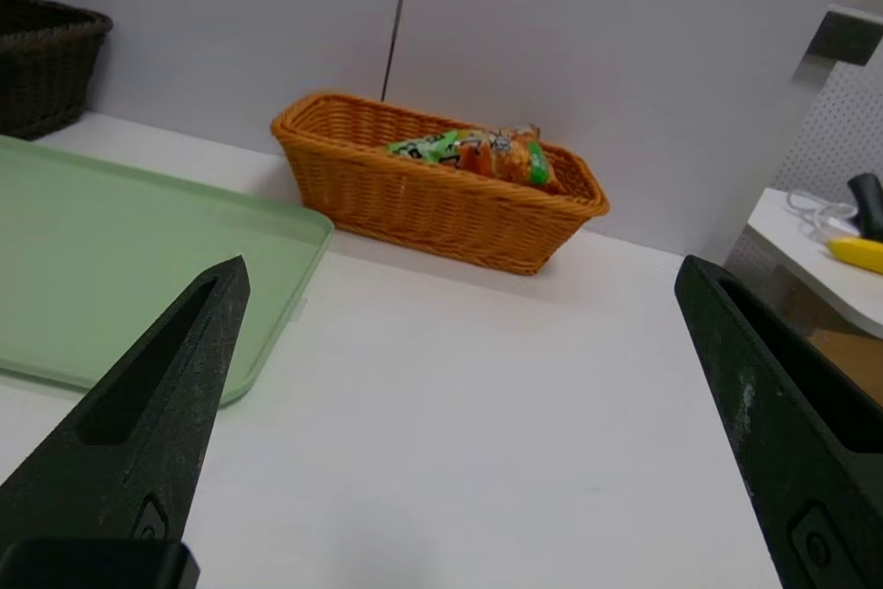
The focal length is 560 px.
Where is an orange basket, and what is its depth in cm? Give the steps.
Pixel: (428, 207)
Opposite edges: (282, 146), (584, 222)
Size in the image = √((584 - 282)² + (222 - 146)²) = 311 px
Actual size ≈ 25.4 cm
Depth = focal length · actual size / size in the image = 560 · 25.4 / 311 = 45.7 cm
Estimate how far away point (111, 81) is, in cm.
63.0
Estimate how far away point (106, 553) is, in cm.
5.6
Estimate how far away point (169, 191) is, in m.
0.495
